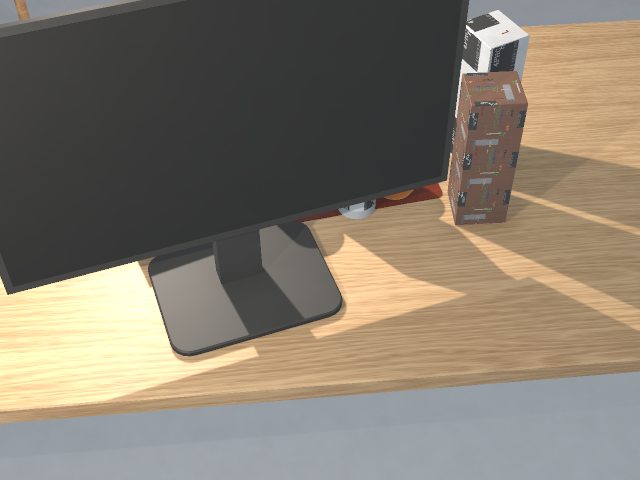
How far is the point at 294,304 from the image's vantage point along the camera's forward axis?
3.822ft

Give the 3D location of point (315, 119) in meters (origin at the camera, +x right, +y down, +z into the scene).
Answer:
(-0.005, -0.133, 1.035)

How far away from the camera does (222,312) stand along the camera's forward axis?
45.56 inches

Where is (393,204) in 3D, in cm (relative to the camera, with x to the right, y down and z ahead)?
(10.1, -4.9, 129.6)

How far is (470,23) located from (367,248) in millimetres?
320

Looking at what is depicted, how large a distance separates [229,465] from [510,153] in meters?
1.05

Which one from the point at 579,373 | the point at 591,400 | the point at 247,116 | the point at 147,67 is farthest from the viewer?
the point at 591,400

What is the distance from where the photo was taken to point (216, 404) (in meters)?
1.10

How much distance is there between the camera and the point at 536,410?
6.650 feet

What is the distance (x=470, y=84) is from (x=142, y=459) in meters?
1.17

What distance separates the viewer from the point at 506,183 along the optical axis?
1.22m

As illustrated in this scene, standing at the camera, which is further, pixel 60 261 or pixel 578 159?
pixel 578 159

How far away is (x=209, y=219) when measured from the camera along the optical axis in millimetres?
1086

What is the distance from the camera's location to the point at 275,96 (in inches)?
39.07

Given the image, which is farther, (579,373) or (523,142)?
(523,142)

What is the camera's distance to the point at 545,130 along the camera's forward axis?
140.2cm

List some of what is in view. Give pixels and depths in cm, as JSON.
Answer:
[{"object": "box", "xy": [486, 146], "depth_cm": 116.8}]

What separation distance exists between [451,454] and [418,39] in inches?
46.06
